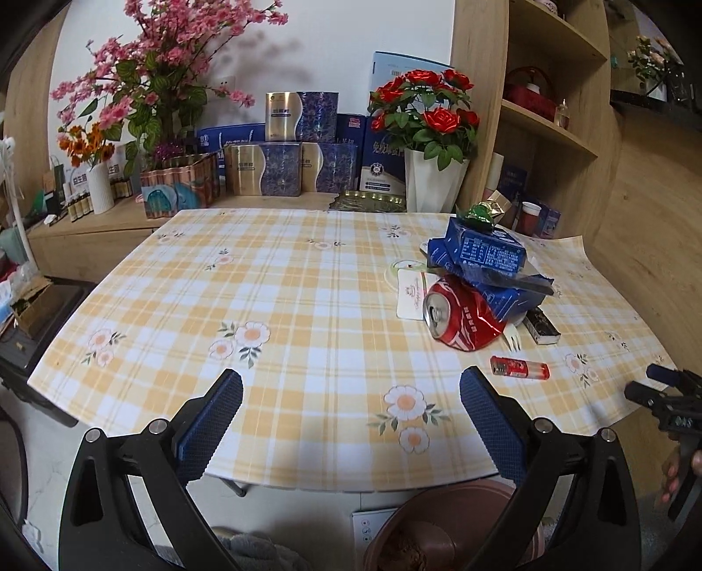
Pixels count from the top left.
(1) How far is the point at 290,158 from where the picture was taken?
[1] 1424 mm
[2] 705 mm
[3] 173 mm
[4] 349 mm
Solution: 2
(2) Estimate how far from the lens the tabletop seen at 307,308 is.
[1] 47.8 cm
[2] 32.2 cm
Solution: 2
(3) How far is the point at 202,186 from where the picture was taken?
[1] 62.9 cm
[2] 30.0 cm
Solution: 1
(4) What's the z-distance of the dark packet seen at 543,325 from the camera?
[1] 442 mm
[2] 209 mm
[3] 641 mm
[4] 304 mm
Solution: 4
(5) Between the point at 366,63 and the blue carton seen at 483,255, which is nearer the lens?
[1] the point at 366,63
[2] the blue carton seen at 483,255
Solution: 2
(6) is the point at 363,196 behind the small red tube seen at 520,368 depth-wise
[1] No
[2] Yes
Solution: 2
